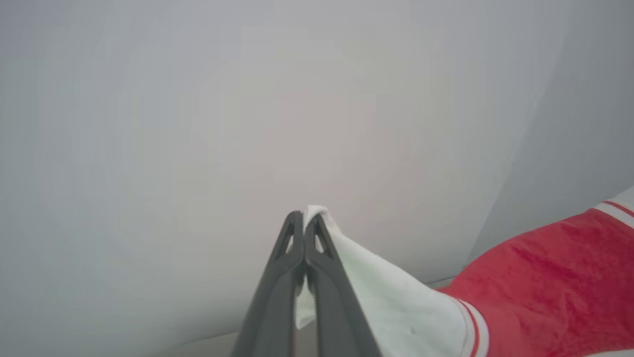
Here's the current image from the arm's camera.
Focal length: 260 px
The spot at column 552, row 190 appears at a camera distance of seventy-six centimetres.
The spot at column 444, row 222 appears at a camera distance of seventy centimetres.
The spot at column 286, row 54 appears at a camera distance of thirty-eight centimetres.
The spot at column 264, row 246 appears at a camera distance of fifty-seven centimetres.
The spot at column 323, row 145 appears at a camera distance of forty-eight centimetres.
The spot at column 85, row 204 appears at a camera distance of forty-three centimetres.
The spot at column 193, row 148 appears at a camera distance of forty-two centimetres.
The spot at column 85, row 204 and the spot at column 193, row 148 are twenty-two centimetres apart.
